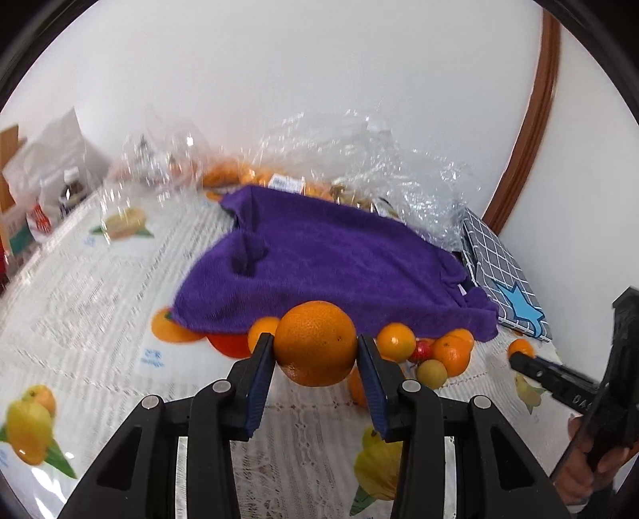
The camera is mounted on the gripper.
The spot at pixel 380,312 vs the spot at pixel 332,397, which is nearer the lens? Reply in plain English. The closer one is the spot at pixel 332,397.
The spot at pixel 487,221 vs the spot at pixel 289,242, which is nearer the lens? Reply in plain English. The closer one is the spot at pixel 289,242.
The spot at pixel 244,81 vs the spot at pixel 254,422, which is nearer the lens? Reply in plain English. The closer one is the spot at pixel 254,422.
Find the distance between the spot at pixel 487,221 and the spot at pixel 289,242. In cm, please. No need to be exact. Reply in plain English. Best guess: 69 cm.
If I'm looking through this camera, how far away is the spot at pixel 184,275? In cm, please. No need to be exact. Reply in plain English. The depth is 20 cm.
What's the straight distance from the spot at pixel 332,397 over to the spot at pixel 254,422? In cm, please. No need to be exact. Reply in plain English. It's about 10 cm.
